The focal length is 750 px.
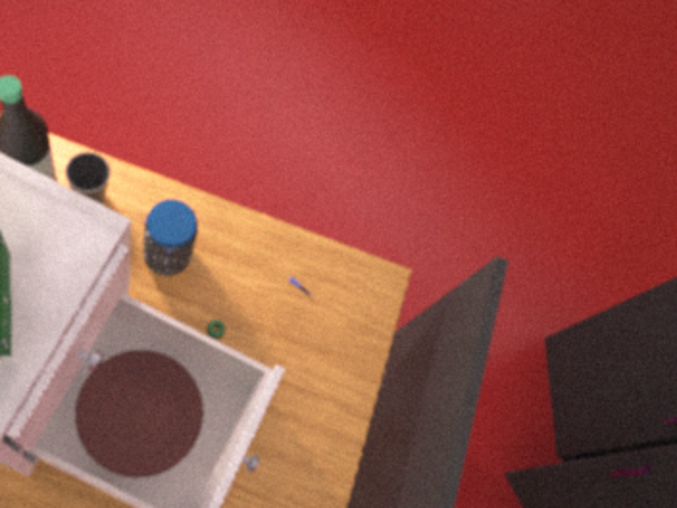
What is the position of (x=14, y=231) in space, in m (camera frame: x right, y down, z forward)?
(-0.368, -0.026, 0.820)

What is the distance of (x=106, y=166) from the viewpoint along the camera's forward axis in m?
1.141

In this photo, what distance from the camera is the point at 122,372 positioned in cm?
109.4

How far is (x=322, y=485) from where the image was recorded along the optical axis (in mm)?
1147

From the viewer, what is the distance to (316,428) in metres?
1.176

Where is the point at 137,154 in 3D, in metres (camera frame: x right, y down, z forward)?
(-0.601, -0.297, 2.207)

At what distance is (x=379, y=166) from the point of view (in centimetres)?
241.2

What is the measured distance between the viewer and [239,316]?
3.952 ft

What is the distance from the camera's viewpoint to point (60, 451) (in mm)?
1041

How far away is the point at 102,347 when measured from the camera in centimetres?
110.9
